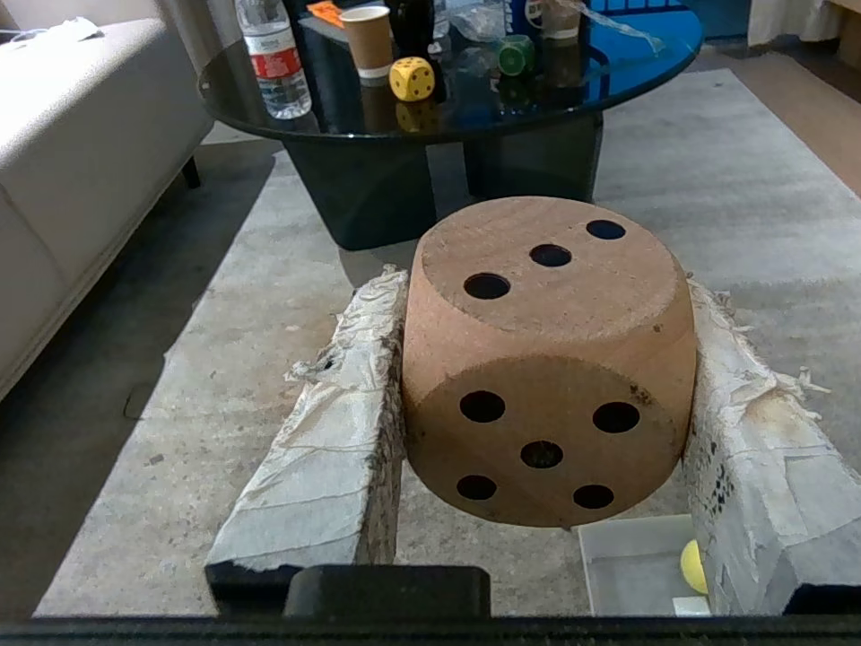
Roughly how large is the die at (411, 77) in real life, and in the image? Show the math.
Actual size ~ 6.1 cm
Opposite edges: (407, 57), (416, 100)
Size in pixels = sqrt((416 - 407)**2 + (100 - 57)**2) = 44 px
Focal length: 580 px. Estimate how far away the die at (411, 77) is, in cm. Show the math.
Depth = focal length * actual size / size in pixels = 580 * 6.1 / 44 = 80.4 cm
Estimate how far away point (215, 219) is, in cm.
154.0
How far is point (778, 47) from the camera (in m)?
2.103
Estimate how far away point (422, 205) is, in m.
1.312
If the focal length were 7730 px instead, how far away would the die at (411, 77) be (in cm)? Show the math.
Depth = focal length * actual size / size in pixels = 7730 * 6.1 / 44 = 1071.7 cm
